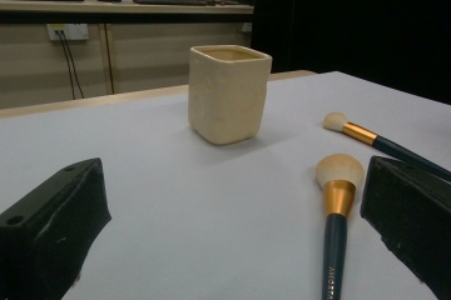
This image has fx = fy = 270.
Does the width of the cup located at (229, 94) exceed 220 mm?
No.
Find the distance between the large brush located at (337, 206) and the wall socket located at (68, 30). Tell me briefly.
Close to 1407 mm.
Is the wall socket located at (68, 30) or is the cup located at (229, 94) the farther one from the camera? Tell me briefly.
Probably the wall socket.
